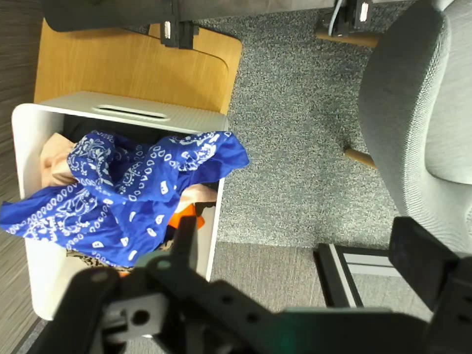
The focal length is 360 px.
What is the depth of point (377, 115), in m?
0.60
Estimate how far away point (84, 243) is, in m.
0.52
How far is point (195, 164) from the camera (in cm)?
45.0
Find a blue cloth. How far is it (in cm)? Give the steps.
Position in the image: (102, 215)
Opposite edges: (82, 139), (163, 237)
Apparent size = √((163 − 82)² + (237 − 139)²) = 127 px
Physical size ≈ 19.0 cm
Distance from the camera = focal length × physical size ÷ apparent size = 360 × 19.0 ÷ 127 = 53.9 cm
